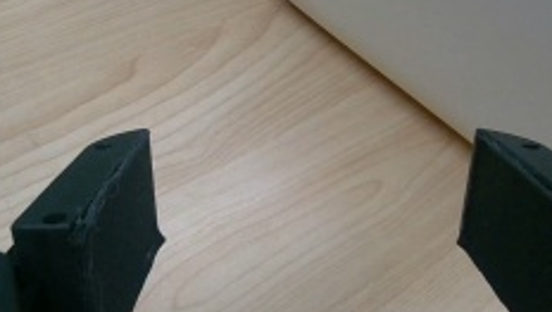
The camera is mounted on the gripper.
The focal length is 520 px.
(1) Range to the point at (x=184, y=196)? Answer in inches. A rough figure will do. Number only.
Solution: 9
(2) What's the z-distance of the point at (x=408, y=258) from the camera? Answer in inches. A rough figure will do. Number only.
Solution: 8
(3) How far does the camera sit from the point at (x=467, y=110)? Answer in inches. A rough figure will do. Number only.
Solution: 9
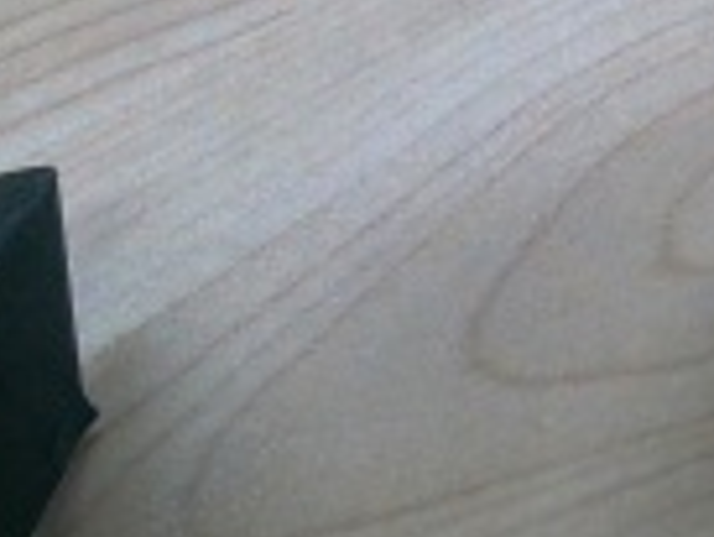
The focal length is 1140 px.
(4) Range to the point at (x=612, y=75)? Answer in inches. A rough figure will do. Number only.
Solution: 5
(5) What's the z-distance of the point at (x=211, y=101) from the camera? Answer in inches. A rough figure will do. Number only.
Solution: 5
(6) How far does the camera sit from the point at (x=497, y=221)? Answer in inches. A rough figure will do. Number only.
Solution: 4
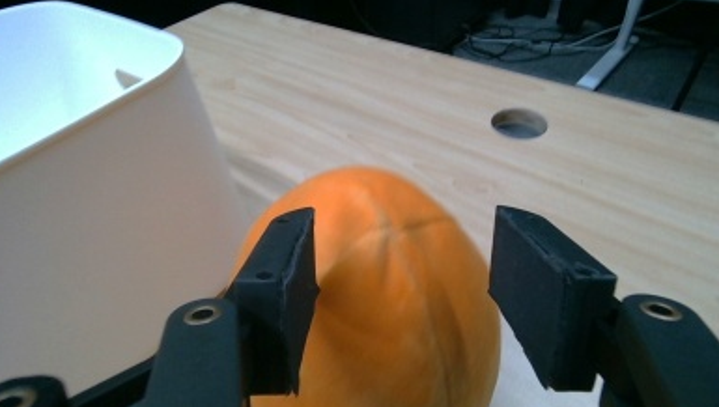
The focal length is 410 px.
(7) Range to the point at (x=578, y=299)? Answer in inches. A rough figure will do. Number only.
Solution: 3
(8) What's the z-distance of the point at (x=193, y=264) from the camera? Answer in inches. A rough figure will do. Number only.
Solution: 9
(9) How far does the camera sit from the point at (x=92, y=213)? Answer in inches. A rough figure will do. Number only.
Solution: 7
